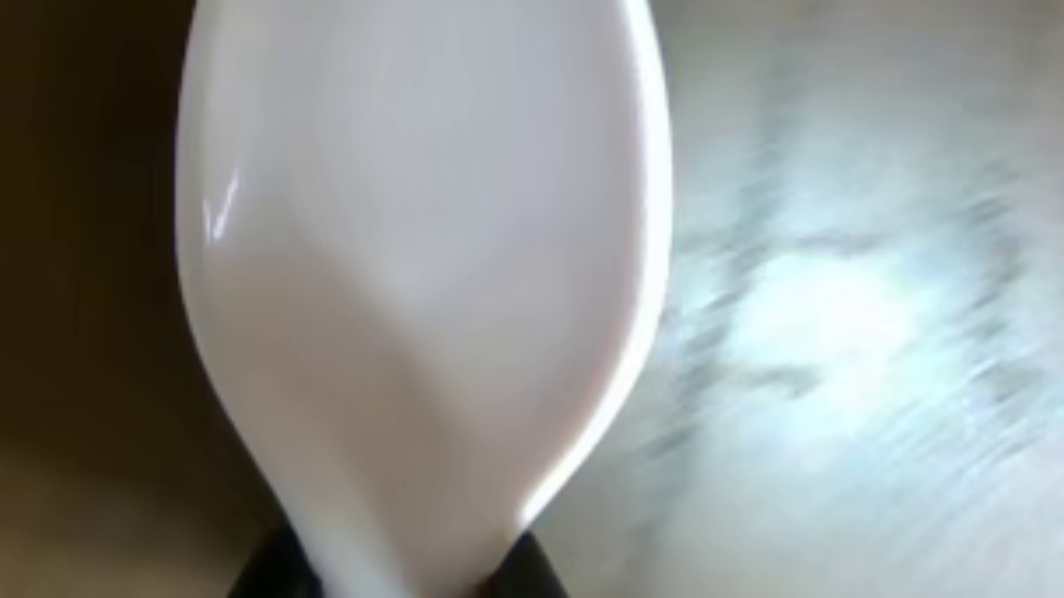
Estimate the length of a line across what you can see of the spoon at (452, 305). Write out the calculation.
True size: about 3.4 cm
Endpoints: (187, 305), (659, 305)
Size in pixels = 659 - 187 = 472 px
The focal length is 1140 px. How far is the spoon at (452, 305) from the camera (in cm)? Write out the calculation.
Distance = focal length * true size / size in pixels = 1140 * 3.4 / 472 = 8.2 cm
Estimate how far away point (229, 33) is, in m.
0.07
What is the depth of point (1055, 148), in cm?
8.8
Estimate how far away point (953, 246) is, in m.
0.09
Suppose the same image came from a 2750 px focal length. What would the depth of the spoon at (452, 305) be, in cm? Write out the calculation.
Distance = focal length * true size / size in pixels = 2750 * 3.4 / 472 = 19.8 cm
